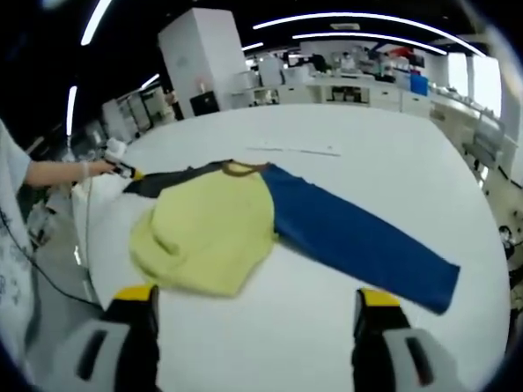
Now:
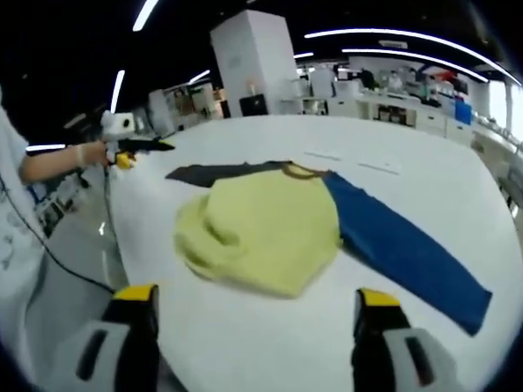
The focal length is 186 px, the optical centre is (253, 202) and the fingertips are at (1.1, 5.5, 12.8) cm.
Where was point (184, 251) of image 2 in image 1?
[138, 264]
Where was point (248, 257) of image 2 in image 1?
[188, 264]
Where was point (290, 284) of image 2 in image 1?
[227, 284]
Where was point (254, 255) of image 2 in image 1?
[193, 261]
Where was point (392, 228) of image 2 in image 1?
[332, 213]
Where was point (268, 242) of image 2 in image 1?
[207, 246]
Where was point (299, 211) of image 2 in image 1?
[236, 210]
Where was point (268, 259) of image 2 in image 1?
[205, 263]
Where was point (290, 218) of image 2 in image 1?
[227, 219]
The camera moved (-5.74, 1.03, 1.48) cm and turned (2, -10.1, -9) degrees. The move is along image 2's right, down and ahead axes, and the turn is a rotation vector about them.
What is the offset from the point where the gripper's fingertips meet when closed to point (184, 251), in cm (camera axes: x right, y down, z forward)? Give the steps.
In image 1: (138, 264)
Lens distortion: too large to triangulate
Depth ≈ 30.4 cm
Right of the camera ≈ -12.2 cm
Down from the camera ≈ 8.6 cm
Offset = (right, down, depth) − fingertips = (-12.2, 8.6, 30.4) − (1.1, 5.5, 12.8) = (-13.3, 3.1, 17.6) cm
Would the fingertips close on that exact spot? no
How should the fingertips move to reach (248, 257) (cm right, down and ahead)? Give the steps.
In image 1: (188, 264)
Lens distortion: too large to triangulate
Depth ≈ 23.9 cm
Right of the camera ≈ -0.6 cm
Down from the camera ≈ 7.3 cm
Offset = (right, down, depth) − fingertips = (-0.6, 7.3, 23.9) − (1.1, 5.5, 12.8) = (-1.7, 1.8, 11.1) cm
Would the fingertips close on that exact spot? no
